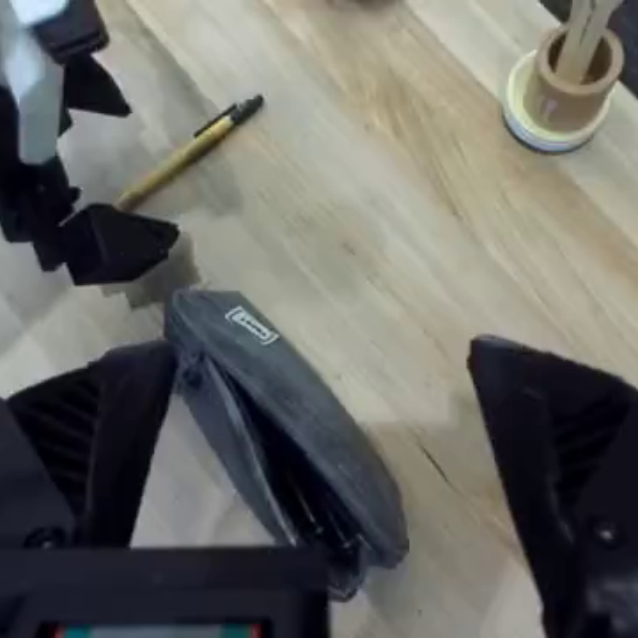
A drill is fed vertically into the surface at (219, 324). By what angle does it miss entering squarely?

66°.

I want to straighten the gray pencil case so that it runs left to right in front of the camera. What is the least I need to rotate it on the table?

52°.

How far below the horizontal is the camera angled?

80°.

